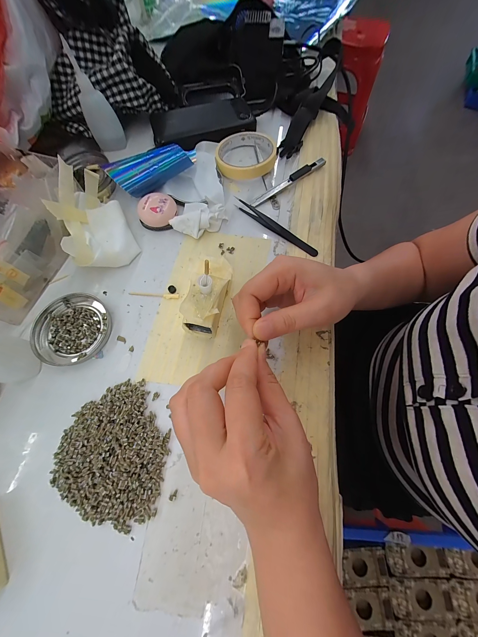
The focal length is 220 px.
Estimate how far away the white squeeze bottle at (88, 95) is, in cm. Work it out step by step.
Edge pixels: (60, 35), (118, 151)
Real size parallel to the image plane ≈ 17.5 cm
Apparent size = √((118 − 60)² + (151 − 35)²) = 130 px
Distance = focal length × real size / apparent size = 220 × 17.5 / 130 = 29.6 cm
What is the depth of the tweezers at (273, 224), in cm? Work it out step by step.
Edge pixels: (238, 200), (317, 254)
Real size parallel to the image plane ≈ 12.4 cm
Apparent size = √((317 − 238)² + (254 − 200)²) = 96 px
Distance = focal length × real size / apparent size = 220 × 12.4 / 96 = 28.4 cm
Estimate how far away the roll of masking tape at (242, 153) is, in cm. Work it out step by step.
Edge pixels: (215, 156), (277, 156)
Real size parallel to the image plane ≈ 9.0 cm
Apparent size = 277 − 215 = 62 px
Distance = focal length × real size / apparent size = 220 × 9.0 / 62 = 31.9 cm
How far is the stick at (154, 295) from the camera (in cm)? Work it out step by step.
Edge pixels: (129, 294), (179, 296)
Real size parallel to the image plane ≈ 5.9 cm
Apparent size = √((179 − 129)² + (296 − 294)²) = 50 px
Distance = focal length × real size / apparent size = 220 × 5.9 / 50 = 26.0 cm
